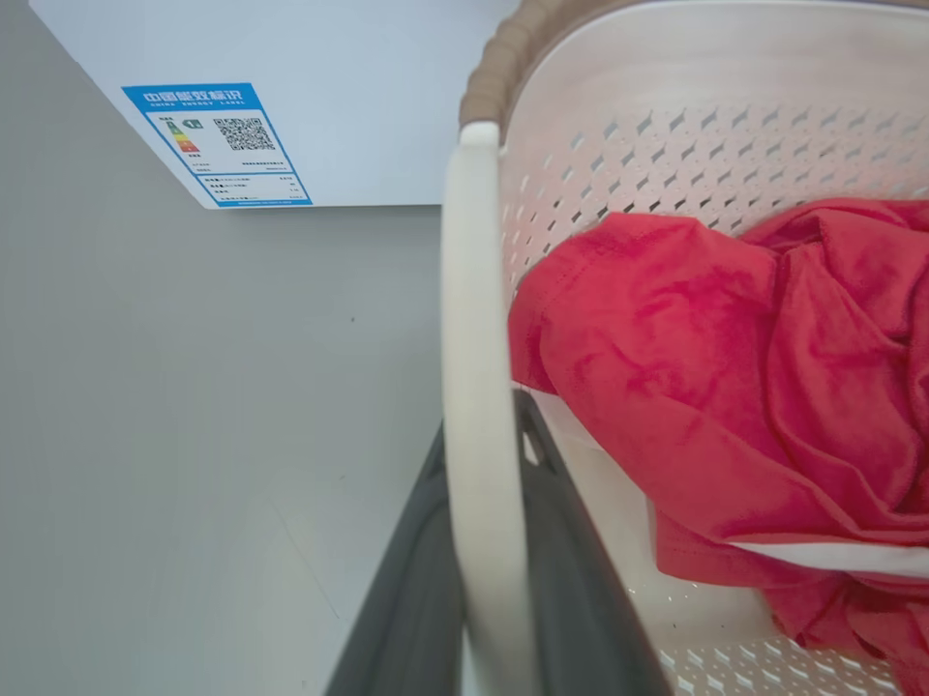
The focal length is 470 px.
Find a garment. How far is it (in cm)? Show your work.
Position in the image: (827, 370)
Edge pixels: (799, 207), (829, 645)
Span in the image = √((829 - 799)² + (645 - 207)²) = 439 px
Real span ≈ 18.5 cm
Depth = focal length · real span / span in the image = 470 · 18.5 / 439 = 19.8 cm
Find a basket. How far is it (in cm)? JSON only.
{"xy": [711, 109], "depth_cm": 16.3}
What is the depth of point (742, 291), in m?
0.210
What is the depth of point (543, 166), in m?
0.160
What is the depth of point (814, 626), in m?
0.186
